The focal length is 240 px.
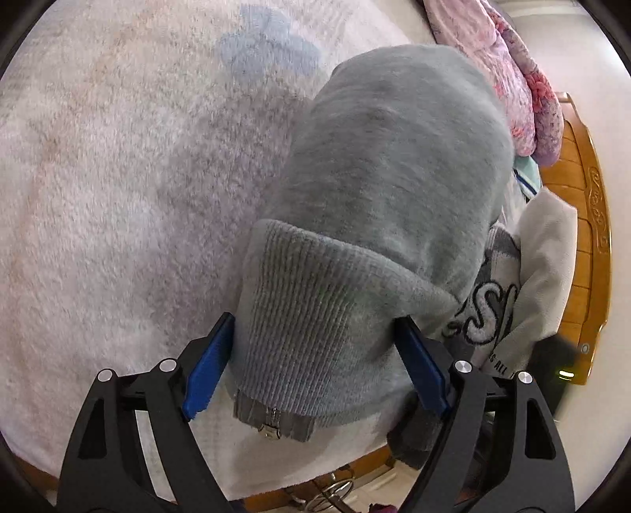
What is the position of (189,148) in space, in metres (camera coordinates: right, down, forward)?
(-0.068, -0.056, 0.109)

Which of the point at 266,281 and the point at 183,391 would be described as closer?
the point at 183,391

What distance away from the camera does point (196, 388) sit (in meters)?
0.067

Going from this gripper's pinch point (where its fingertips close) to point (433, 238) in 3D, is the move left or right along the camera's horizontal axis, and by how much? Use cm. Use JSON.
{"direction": "right", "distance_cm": 5.3}

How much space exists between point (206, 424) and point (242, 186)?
0.154m

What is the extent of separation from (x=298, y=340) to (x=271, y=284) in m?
0.025

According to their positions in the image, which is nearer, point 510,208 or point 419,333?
point 419,333

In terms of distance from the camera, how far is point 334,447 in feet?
0.625

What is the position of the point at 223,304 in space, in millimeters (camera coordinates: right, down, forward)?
(-52, 29, 126)

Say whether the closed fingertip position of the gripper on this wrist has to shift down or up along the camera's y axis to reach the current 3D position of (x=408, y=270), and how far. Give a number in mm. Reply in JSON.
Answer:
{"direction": "up", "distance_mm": 28}

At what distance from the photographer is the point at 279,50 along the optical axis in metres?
0.131

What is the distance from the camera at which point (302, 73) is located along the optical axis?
0.144 meters

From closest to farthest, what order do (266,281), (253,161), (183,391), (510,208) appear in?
1. (183,391)
2. (266,281)
3. (253,161)
4. (510,208)

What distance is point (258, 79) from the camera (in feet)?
0.413

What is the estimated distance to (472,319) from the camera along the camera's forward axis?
0.715ft

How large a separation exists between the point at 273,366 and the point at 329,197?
0.237ft

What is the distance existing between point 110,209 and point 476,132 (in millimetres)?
191

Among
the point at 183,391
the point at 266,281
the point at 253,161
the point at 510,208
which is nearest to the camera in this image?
the point at 183,391

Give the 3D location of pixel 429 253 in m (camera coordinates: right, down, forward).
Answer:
(0.051, 0.000, 0.100)

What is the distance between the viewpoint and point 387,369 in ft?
0.367

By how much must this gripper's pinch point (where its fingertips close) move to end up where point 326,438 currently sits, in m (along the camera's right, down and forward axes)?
(0.011, 0.143, 0.051)

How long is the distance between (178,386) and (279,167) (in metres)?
0.128

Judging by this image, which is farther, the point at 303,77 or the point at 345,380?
the point at 303,77

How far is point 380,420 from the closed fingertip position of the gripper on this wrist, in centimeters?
20.6

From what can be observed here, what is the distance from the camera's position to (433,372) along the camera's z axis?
7.2 cm

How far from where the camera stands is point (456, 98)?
9.3 cm
